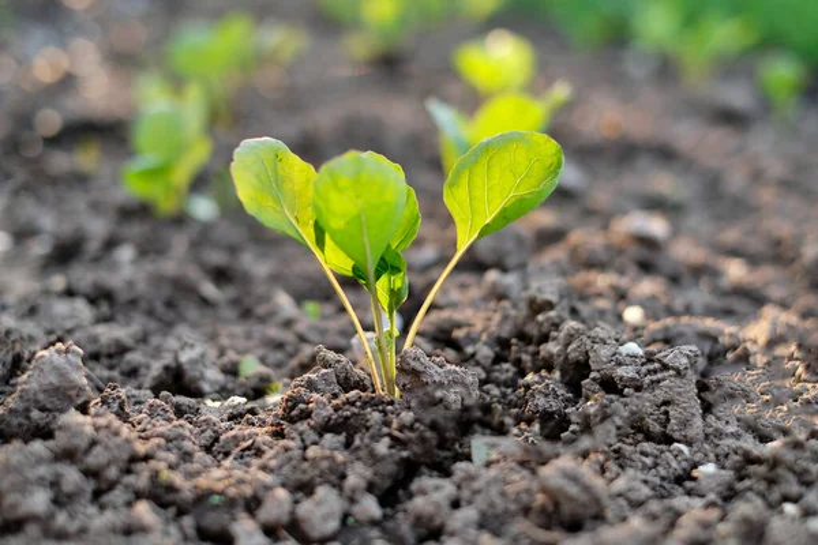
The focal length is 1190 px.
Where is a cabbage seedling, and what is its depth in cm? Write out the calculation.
Pixel: (389, 217)
Edges: (258, 220), (552, 190)
Apparent span = sqrt((552 - 258)^2 + (220 - 190)^2) = 296 px
Real span ≈ 9.1 cm
Depth = focal length * real span / apparent span = 1190 * 9.1 / 296 = 36.6 cm
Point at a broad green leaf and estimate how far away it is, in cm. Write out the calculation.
Pixel: (360, 205)
Edges: (355, 151), (368, 271)
Apparent span = sqrt((368 - 355)^2 + (271 - 151)^2) = 121 px
Real span ≈ 3.5 cm
Depth = focal length * real span / apparent span = 1190 * 3.5 / 121 = 34.4 cm
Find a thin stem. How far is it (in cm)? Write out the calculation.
Pixel: (355, 323)
Edges: (316, 255), (382, 393)
Apparent span = sqrt((382 - 316)^2 + (393 - 255)^2) = 153 px
Real span ≈ 4.8 cm
Depth = focal length * real span / apparent span = 1190 * 4.8 / 153 = 37.3 cm
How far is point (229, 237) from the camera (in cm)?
56.6
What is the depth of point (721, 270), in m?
0.533
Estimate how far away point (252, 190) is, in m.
0.364
